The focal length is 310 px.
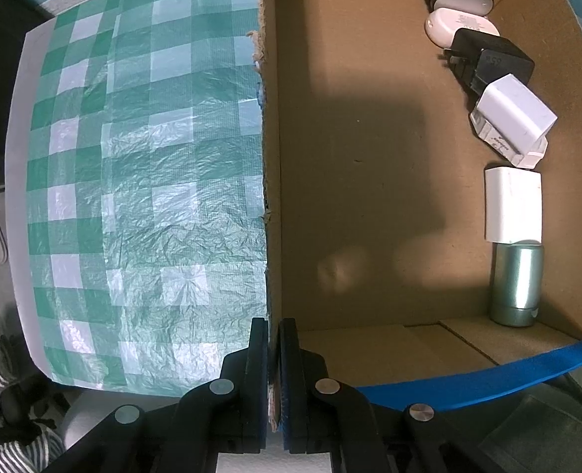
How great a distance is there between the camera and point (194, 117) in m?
0.20

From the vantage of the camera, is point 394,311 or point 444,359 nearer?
point 444,359

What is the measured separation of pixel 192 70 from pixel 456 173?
0.709 ft

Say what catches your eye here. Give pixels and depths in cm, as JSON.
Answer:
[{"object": "white block", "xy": [512, 206], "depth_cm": 18.3}, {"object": "black charger", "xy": [489, 61], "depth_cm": 16.0}, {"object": "white oval case", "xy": [454, 27], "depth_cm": 17.5}, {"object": "white adapter", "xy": [514, 116], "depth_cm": 14.9}, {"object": "open cardboard box", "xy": [370, 191], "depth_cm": 20.6}, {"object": "green metal cylinder", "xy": [517, 285], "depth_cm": 18.2}]

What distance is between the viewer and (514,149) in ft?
0.56

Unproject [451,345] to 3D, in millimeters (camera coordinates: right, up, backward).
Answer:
(106, -70, -170)

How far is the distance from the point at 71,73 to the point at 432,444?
335 millimetres

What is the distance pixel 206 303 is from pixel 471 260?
0.680 ft

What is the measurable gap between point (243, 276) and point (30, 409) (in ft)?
3.32

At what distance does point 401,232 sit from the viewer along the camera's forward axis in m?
0.21

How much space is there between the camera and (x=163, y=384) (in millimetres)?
210

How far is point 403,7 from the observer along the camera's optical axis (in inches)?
7.82

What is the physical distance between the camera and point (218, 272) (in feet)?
0.68

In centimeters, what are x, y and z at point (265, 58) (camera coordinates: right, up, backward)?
(-0.8, 6.4, -9.5)

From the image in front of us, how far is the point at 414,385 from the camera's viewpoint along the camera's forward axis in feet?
0.39

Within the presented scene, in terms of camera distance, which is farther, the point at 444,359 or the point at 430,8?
the point at 430,8

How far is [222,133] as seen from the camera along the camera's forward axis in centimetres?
20.3
